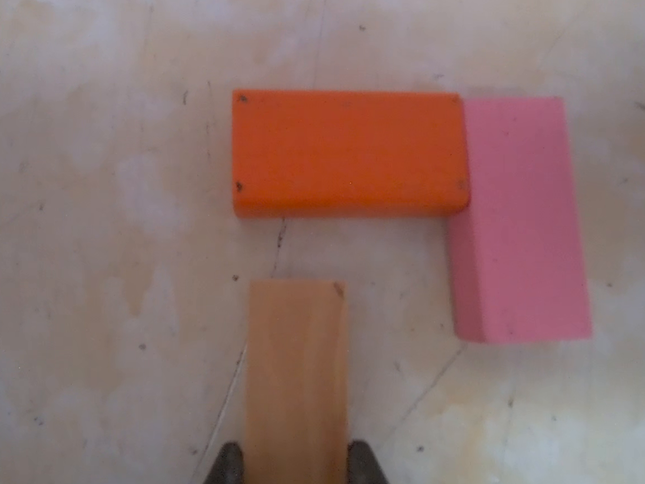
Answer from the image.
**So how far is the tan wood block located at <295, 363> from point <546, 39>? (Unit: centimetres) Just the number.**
12.3

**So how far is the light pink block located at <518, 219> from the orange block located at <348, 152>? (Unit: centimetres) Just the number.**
4.6

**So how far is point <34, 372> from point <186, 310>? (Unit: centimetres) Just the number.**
4.2

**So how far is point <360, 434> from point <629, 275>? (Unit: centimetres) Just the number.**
9.2

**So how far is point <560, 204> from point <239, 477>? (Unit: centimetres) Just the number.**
10.1

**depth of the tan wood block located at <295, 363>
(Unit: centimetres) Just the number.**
8.9

